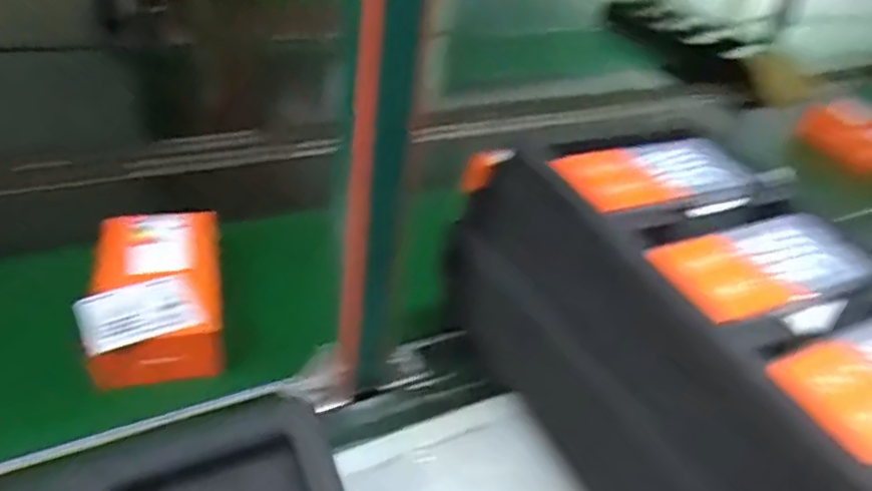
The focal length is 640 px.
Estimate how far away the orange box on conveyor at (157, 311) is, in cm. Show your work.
Endpoints: (149, 214), (149, 385)
Physical size ~ 16.0 cm
Size in pixels = 385 - 214 = 171 px
Distance from the camera = focal length * physical size / size in pixels = 640 * 16.0 / 171 = 59.9 cm
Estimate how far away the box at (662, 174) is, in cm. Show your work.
Endpoints: (571, 188), (743, 165)
Physical size ~ 14.8 cm
Size in pixels = sqrt((743 - 571)**2 + (188 - 165)**2) = 174 px
Distance from the camera = focal length * physical size / size in pixels = 640 * 14.8 / 174 = 54.4 cm
